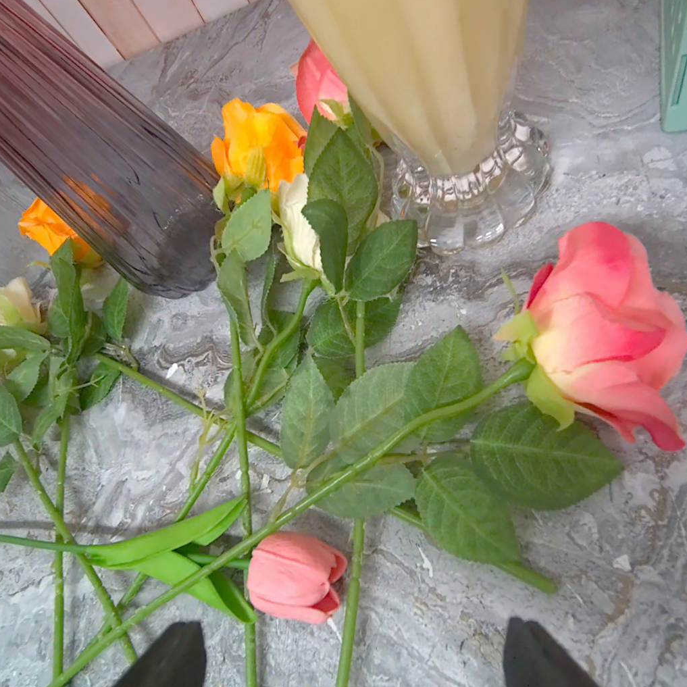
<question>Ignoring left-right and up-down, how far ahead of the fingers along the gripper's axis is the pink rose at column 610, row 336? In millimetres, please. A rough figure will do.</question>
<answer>Roughly 92mm.</answer>
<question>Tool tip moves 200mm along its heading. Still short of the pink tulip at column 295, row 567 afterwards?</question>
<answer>No.</answer>
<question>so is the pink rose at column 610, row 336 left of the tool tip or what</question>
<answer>No.</answer>
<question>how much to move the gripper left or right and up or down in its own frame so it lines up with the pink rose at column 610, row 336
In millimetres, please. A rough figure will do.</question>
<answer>90mm to the right / 30mm up.</answer>
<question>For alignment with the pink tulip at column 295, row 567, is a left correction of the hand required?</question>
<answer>Yes.</answer>
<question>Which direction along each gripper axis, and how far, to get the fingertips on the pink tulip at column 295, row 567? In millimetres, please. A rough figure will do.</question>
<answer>30mm to the left / 75mm down / 89mm forward.</answer>
